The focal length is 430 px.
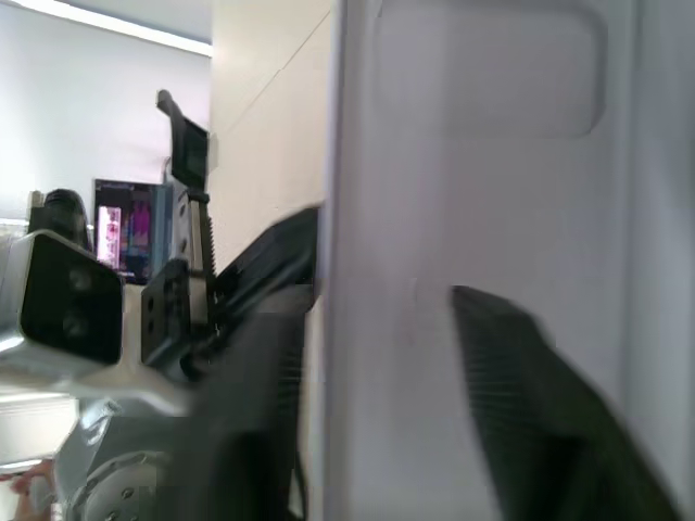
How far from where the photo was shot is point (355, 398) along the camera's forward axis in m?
0.102

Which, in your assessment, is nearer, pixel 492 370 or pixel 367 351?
pixel 492 370

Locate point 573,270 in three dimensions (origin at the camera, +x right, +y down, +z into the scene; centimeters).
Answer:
(5.9, 0.3, 10.9)

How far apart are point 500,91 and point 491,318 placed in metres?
0.073

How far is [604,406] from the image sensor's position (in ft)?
0.209

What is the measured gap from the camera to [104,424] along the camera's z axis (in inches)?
8.00

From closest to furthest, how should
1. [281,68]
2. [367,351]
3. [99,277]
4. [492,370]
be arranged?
1. [492,370]
2. [367,351]
3. [99,277]
4. [281,68]

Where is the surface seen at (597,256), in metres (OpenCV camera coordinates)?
(0.066, -0.001, 0.110)

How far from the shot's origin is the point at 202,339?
0.163m

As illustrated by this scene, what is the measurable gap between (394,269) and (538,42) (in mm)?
80

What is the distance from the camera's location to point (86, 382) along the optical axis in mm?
160

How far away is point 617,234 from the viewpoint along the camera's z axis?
0.111 meters

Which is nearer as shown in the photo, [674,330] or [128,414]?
[674,330]

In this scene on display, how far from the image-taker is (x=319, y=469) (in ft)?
0.328

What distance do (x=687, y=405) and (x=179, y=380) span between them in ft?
0.540

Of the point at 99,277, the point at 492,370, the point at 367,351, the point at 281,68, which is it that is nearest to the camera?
the point at 492,370

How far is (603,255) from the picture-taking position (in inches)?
4.34

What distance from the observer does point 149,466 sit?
210 millimetres

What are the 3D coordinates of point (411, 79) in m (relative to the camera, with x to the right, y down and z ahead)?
(0.019, -0.049, 0.116)

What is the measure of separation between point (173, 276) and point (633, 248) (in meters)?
0.147

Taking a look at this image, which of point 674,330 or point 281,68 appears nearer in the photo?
point 674,330

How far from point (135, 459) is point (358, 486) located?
159 millimetres

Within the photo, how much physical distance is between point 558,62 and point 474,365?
0.313 feet
